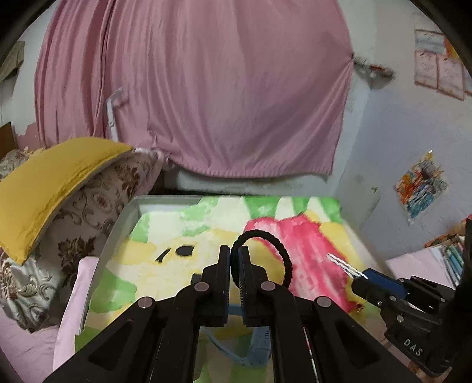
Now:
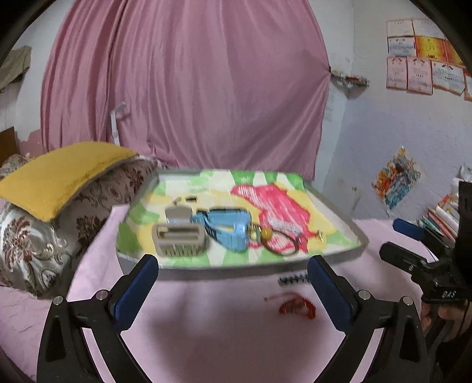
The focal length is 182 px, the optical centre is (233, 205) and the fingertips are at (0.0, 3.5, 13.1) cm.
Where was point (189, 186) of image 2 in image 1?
[183, 222]
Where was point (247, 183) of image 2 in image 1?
[267, 216]
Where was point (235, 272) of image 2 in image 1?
out of view
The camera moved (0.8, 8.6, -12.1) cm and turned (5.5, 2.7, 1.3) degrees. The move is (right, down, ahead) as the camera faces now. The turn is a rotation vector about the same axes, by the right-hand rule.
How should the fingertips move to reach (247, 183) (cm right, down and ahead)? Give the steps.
Match in image 1: (267, 216)
Lens distortion: small
Without the rotation = (267, 216) rotated by (-5.5, -2.7, -1.3) degrees = (259, 233)
Parallax in y = 233 - 183 = 50 px
Pixels from centre = 233 - 205 = 28 px
Depth = (focal length * move down - pixels from centre * move ahead) / parallax = (182 * 8.6 - 28 * (-12.1)) / 50 = (1565.2 - (-338.8)) / 50 = 1904 / 50 = 38.1 cm
Right of the camera = (x - centre x) * depth / focal length = (247 - 233) * 38.1 / 182 = 2.9 cm
Down from the camera = (y - centre y) * depth / focal length = (183 - 205) * 38.1 / 182 = -4.6 cm
From the fingertips = (right, down, depth) - fingertips = (2.9, -4.6, 38.1) - (0.0, 3.5, 13.1) = (2.9, -8.1, 25.0) cm
If I closed now, would that point be between the fingertips? no
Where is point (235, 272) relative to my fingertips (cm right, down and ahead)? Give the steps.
Match in image 1: out of view, so can't triangulate
Depth by eye ~ 17.5 cm
Right of the camera ~ 0.3 cm
Down from the camera ~ 6.9 cm
From the fingertips = (right, down, depth) - fingertips = (0.3, 6.9, 17.5) - (0.0, 3.5, 13.1) = (0.3, 3.4, 4.4) cm
If I closed now, would that point be between the fingertips? no
